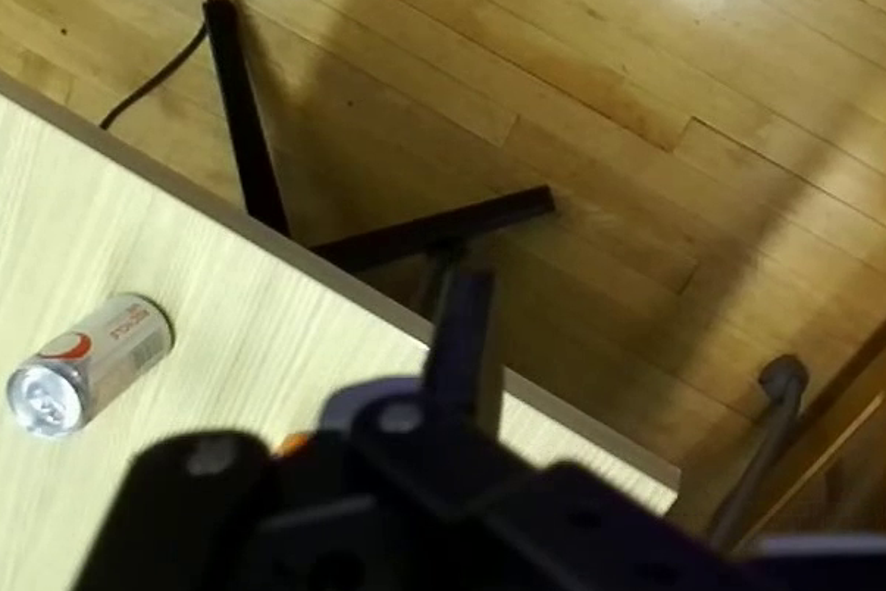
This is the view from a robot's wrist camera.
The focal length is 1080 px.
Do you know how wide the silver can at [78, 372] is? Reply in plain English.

I'd put it at 5.2 centimetres.

